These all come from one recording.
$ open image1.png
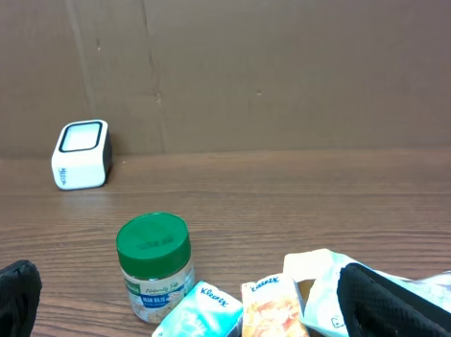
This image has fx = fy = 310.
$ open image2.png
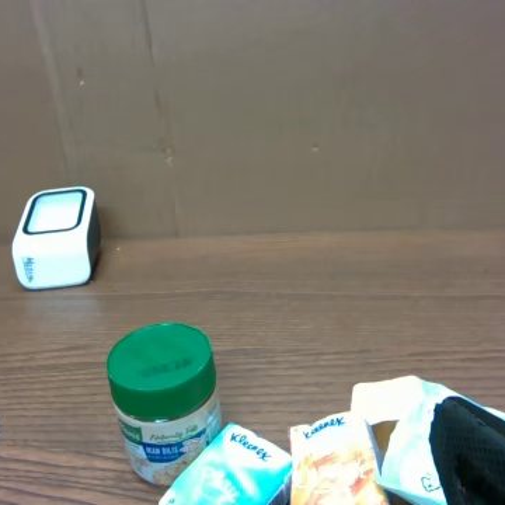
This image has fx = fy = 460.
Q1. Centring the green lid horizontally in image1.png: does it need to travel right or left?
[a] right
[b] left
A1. [a] right

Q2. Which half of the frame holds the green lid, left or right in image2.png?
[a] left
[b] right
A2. [a] left

